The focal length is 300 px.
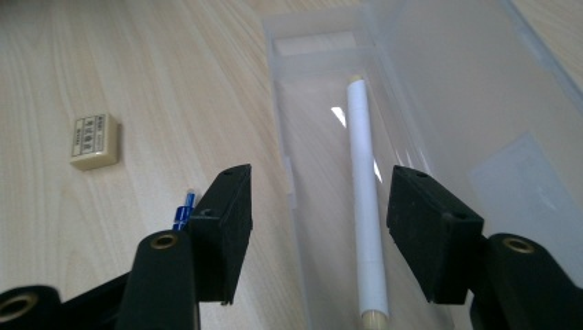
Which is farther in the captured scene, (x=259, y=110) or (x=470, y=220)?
(x=259, y=110)

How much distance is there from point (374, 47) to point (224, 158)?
0.405ft

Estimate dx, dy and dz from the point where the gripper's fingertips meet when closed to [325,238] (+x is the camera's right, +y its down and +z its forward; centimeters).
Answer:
(0.9, 3.3, 4.7)

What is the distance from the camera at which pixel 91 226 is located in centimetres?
16.6

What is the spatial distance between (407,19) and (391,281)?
142 mm

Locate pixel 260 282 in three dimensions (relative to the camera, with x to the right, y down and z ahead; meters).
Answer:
(-0.015, 0.059, 0.151)

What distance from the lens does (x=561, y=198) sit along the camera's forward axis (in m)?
0.094

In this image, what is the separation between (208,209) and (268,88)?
0.149 m

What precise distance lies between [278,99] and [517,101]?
0.134 m

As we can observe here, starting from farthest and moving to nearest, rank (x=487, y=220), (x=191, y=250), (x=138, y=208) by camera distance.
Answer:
(x=138, y=208) > (x=487, y=220) > (x=191, y=250)

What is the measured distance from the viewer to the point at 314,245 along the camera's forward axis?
15.8 cm

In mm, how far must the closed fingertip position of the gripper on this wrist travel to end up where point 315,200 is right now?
59

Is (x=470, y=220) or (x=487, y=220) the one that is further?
(x=487, y=220)

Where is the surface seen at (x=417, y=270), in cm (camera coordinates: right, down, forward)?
(3.5, 2.9, 8.3)

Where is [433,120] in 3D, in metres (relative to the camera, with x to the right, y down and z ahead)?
(0.073, -0.023, 0.153)

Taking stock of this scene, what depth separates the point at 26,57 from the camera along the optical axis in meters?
0.230

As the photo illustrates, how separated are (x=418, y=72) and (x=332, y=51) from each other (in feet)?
0.258

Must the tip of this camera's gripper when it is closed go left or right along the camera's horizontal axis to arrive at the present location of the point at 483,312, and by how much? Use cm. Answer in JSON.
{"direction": "right", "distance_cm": 3.3}

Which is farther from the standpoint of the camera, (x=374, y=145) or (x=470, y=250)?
(x=374, y=145)

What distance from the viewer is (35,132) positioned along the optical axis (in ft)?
0.646

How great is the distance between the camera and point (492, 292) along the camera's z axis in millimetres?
63

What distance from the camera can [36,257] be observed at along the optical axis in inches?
6.28

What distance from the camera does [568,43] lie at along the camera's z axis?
0.716 feet

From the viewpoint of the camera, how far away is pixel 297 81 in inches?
8.27

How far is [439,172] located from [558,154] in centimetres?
5.8

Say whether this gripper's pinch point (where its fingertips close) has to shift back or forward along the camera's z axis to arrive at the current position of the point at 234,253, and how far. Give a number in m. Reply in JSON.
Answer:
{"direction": "back", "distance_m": 0.031}

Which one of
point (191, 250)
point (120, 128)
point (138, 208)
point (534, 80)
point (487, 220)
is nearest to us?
point (191, 250)
